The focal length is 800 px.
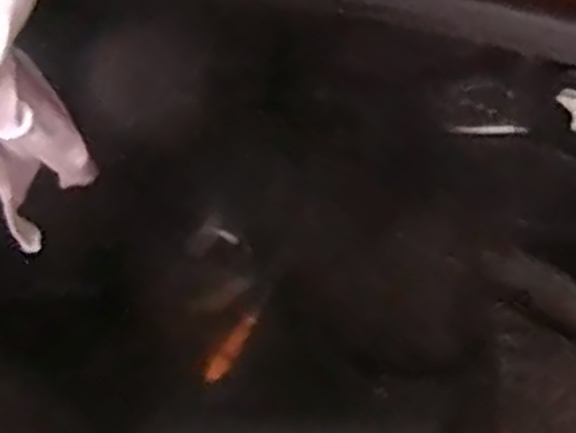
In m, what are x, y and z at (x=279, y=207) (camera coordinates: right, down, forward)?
(-0.014, -0.015, 1.132)

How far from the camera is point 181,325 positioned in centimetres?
111.9

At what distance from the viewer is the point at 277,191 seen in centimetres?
114.2

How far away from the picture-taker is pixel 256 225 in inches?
44.54

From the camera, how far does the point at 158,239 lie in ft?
3.675

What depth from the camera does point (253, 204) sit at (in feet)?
3.738

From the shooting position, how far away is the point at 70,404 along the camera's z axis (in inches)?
42.50

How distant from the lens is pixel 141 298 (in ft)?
3.659

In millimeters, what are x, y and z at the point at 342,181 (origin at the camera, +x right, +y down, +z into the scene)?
(77, -52, 1155)

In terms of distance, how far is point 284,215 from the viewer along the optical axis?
112.6 centimetres

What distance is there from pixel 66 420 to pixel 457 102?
28.41 inches

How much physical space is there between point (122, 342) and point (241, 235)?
22.1cm

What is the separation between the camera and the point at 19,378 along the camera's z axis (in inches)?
41.79

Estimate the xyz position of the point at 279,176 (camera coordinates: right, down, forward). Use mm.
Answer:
(-14, -59, 1147)
